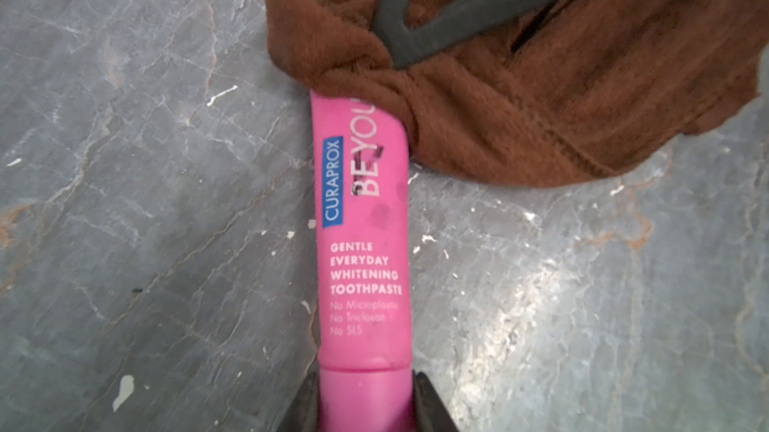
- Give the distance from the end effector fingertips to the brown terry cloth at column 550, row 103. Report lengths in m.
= 0.123
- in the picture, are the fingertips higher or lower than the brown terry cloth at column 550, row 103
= lower
